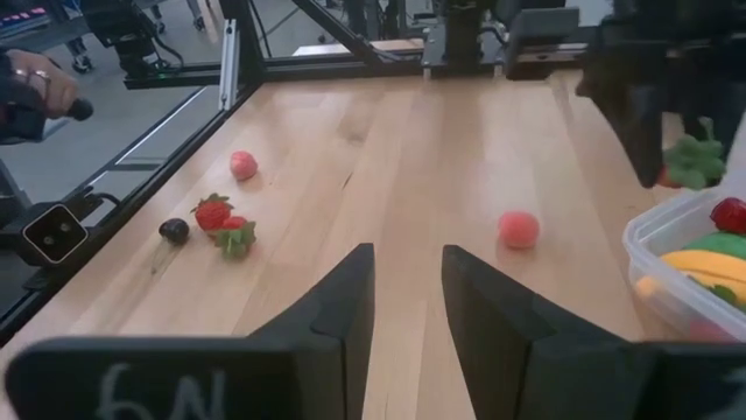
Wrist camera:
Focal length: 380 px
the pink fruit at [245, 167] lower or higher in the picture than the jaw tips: higher
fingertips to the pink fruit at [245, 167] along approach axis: 33 cm
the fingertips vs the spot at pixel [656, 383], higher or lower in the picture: higher
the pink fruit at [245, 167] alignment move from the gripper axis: left: 16 cm, then down: 5 cm
